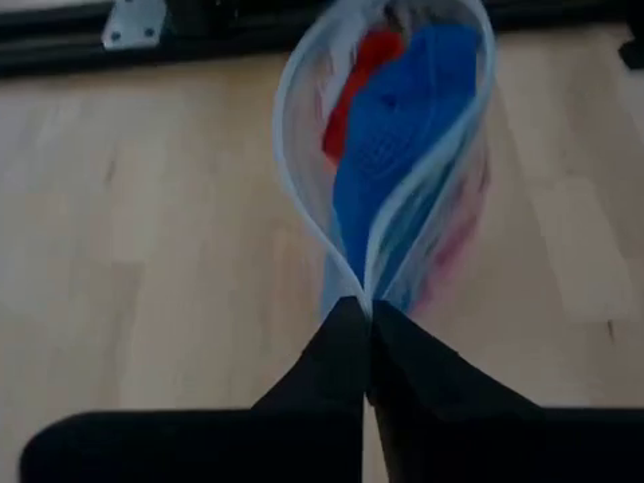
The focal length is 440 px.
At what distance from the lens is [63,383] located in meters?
0.259

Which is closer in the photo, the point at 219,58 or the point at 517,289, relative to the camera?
the point at 517,289

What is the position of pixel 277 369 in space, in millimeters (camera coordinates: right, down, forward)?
(-26, 74, 251)

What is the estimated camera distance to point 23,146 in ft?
1.158

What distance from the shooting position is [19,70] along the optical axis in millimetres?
388

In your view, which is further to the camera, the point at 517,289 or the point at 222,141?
the point at 222,141

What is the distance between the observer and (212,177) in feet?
1.045

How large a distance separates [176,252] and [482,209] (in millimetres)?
205

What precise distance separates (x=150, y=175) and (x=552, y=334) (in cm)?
29.0

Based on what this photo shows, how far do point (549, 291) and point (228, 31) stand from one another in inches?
12.60

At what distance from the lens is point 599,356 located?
239 mm

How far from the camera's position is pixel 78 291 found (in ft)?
0.936

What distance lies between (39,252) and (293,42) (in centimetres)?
25.4

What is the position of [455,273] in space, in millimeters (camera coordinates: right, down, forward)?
(82, 19, 266)

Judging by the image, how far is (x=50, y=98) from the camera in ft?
1.236

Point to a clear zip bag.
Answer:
(387, 175)

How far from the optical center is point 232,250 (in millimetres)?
289

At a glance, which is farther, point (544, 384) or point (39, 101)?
point (39, 101)
